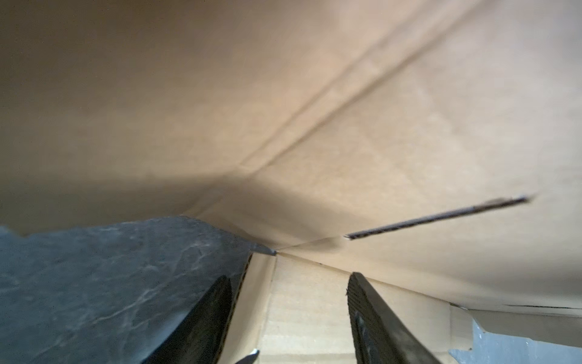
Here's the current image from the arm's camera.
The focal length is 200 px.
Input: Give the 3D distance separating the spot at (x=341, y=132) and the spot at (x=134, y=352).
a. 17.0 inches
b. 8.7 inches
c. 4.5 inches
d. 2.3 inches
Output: c. 4.5 inches
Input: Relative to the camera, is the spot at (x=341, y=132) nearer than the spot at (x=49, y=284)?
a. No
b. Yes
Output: b. Yes
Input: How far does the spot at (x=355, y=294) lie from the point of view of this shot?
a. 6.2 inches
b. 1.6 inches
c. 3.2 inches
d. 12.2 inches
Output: c. 3.2 inches
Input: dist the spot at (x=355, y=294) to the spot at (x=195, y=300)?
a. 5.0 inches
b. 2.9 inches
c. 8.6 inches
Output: b. 2.9 inches
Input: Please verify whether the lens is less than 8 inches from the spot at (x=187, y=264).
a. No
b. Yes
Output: b. Yes
